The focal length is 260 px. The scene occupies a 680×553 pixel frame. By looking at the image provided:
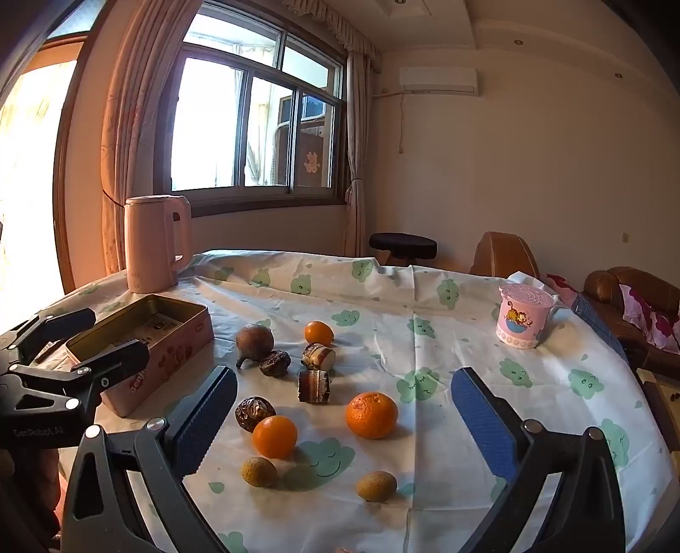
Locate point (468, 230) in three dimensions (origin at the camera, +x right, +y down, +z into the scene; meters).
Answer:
(1.189, -0.592, 2.229)

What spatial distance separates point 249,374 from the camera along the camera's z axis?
28.3 centimetres

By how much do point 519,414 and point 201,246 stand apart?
4.973 ft

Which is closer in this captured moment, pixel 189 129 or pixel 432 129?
pixel 189 129

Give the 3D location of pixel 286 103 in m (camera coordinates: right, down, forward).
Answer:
(-0.442, -1.488, 1.621)

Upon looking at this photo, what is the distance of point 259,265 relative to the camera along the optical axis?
0.543m

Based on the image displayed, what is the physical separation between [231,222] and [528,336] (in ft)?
5.060

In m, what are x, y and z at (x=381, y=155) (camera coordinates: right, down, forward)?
(0.400, -1.426, 2.430)

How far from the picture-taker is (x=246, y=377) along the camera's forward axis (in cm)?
27.6

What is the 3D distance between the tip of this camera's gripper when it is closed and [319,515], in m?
0.123

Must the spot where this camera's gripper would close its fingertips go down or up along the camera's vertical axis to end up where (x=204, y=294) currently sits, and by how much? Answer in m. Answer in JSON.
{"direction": "up", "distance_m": 0.034}

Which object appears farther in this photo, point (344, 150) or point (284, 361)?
point (344, 150)

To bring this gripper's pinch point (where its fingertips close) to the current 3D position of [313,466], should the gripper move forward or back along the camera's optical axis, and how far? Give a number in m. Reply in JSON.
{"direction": "forward", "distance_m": 0.049}

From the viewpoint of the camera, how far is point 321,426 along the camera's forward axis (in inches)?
8.69

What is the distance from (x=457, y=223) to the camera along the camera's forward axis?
2266 millimetres

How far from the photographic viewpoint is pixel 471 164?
6.611 ft

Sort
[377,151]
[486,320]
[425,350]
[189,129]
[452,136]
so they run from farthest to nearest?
[377,151] > [452,136] > [189,129] > [486,320] > [425,350]

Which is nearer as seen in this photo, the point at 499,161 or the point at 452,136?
the point at 499,161

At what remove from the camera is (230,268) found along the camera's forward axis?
54.8 centimetres

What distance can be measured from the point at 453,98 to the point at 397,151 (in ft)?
2.817

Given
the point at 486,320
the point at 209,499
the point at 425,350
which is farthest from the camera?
the point at 486,320

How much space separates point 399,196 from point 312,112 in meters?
1.200

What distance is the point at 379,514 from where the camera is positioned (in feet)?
0.448

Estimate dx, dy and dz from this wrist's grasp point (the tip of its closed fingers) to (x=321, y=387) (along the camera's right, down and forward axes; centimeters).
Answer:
(-2.1, 5.4, 11.0)

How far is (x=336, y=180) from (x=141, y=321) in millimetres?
2288

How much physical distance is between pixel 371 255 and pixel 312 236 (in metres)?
0.762

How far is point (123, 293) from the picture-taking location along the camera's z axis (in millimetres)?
453
